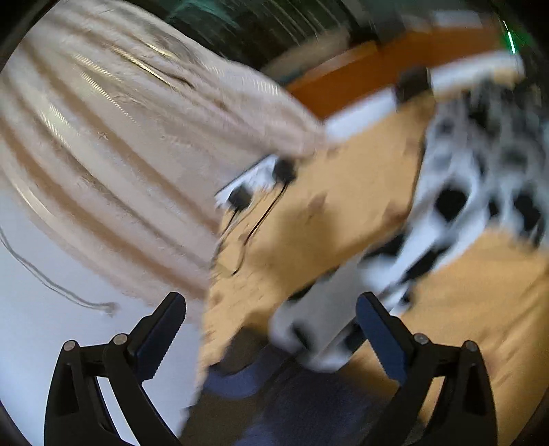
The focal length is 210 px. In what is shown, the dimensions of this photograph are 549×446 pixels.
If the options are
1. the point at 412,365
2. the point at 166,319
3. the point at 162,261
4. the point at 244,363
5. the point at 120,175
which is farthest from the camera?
the point at 162,261

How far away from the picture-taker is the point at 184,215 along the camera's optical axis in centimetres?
55.0

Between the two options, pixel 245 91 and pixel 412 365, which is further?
pixel 245 91

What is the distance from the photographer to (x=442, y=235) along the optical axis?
14.2 cm

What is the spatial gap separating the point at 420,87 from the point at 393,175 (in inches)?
10.78

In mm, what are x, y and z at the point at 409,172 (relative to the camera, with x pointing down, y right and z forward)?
(-92, 211, 260)

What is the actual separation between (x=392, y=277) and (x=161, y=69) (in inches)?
18.68

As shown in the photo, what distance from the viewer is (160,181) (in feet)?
1.668

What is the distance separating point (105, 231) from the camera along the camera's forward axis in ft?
1.923

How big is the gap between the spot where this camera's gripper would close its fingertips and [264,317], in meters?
0.175

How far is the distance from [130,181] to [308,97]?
0.492m

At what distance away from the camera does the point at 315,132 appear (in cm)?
42.6

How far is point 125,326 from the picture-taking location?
71.0 centimetres

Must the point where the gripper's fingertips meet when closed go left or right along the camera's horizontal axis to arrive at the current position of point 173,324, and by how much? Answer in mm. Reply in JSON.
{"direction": "left", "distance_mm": 47}

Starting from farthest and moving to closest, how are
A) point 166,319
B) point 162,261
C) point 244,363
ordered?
point 162,261, point 244,363, point 166,319

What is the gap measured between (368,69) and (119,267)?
3.452ft

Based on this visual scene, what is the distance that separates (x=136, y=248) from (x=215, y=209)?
340 millimetres

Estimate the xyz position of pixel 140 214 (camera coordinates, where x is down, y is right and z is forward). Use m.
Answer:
(-0.056, -0.393, 0.552)

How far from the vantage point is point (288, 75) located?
1.356ft

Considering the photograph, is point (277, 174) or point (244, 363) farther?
point (277, 174)

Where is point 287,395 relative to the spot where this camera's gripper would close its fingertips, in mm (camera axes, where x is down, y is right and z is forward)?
(110, 15, 16)

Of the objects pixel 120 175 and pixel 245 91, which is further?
pixel 120 175

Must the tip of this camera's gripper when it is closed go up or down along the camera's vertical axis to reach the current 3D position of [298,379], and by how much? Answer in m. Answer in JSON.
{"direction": "down", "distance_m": 0.099}

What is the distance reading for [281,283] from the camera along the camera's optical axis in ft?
0.994

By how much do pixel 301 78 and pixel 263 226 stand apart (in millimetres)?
337

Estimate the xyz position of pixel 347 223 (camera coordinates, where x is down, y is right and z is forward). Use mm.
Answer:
(-13, 111, 289)

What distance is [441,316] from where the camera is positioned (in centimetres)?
14.0
